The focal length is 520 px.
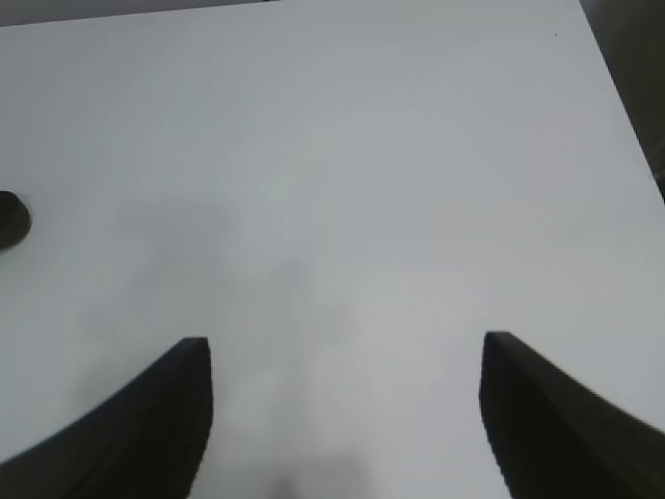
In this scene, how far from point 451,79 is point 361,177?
15.7cm

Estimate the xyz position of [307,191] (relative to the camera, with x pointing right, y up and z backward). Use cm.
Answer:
(-2.2, 3.4, -44.7)

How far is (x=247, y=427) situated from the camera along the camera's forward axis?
33.6cm

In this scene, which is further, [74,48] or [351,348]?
[74,48]

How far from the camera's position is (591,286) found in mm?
387

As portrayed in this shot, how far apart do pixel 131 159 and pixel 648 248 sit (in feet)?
1.44

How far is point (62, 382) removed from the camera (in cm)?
35.7

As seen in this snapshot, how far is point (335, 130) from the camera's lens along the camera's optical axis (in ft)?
1.60

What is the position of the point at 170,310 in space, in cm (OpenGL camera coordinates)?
(-12.0, -5.8, -38.6)

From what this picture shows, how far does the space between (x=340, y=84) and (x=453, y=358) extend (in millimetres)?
298

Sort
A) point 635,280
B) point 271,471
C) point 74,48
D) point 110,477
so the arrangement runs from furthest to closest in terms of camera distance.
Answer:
point 74,48 > point 635,280 > point 271,471 > point 110,477

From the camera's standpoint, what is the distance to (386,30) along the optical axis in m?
0.57

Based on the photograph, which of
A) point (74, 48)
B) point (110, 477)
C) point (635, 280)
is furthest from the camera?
point (74, 48)

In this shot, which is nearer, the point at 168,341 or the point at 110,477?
the point at 110,477

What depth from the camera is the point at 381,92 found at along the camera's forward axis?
51.7 centimetres

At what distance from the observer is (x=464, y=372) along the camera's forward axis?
35.2 cm

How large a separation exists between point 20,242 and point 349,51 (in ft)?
1.19

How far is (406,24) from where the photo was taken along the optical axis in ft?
1.90

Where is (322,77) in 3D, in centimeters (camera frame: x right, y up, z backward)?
(-1.0, 15.8, -53.3)

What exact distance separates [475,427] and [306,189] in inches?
8.98

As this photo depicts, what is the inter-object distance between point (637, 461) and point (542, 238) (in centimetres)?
36.7

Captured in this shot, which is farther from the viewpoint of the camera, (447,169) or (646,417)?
(447,169)

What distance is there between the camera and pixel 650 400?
339mm
